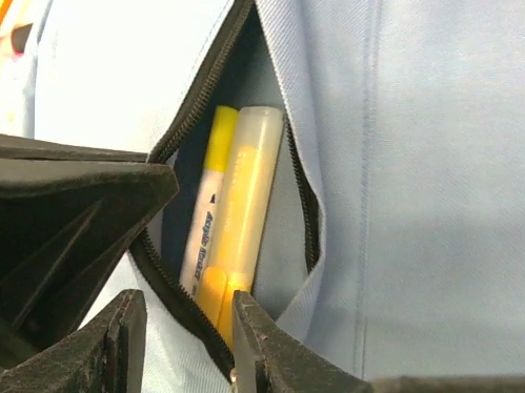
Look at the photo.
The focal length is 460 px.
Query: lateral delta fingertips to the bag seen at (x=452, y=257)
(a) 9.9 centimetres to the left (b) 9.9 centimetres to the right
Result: b
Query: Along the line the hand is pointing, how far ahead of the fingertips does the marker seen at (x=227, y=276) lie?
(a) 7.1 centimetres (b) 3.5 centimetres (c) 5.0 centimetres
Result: b
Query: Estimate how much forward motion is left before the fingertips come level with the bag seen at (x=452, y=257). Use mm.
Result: 24 millimetres
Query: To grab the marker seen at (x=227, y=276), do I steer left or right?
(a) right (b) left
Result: a
